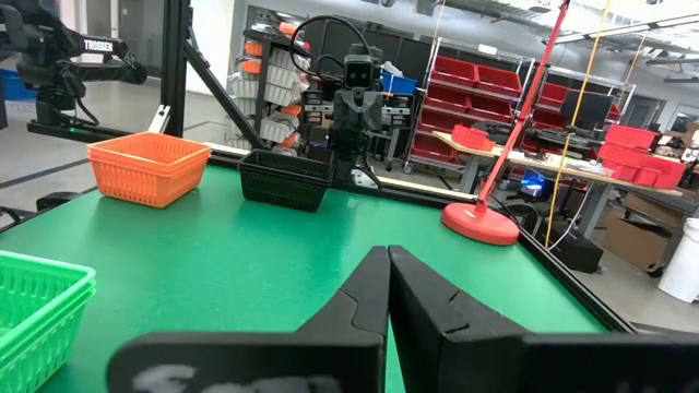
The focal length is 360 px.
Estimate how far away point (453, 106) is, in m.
3.625
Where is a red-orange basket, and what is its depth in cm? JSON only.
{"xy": [149, 164], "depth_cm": 45.0}
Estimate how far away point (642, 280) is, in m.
2.591
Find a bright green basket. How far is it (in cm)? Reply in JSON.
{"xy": [47, 287], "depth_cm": 22.7}
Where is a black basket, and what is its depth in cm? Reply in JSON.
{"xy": [285, 180], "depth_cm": 56.2}
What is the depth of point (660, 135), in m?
2.287
